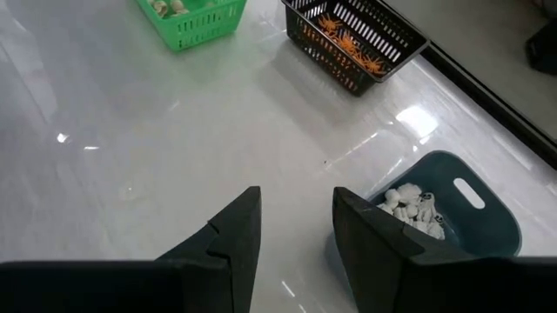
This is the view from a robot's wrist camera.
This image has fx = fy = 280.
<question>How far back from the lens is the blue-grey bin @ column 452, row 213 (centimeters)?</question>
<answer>27.7 cm</answer>
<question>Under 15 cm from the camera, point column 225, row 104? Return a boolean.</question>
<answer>false</answer>
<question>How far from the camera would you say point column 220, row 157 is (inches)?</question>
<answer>11.3 in</answer>
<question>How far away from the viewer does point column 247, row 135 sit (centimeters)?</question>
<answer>30.4 cm</answer>
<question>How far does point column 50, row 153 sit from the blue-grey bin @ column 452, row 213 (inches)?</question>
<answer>15.3 in</answer>
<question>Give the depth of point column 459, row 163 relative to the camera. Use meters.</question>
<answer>0.256 m</answer>
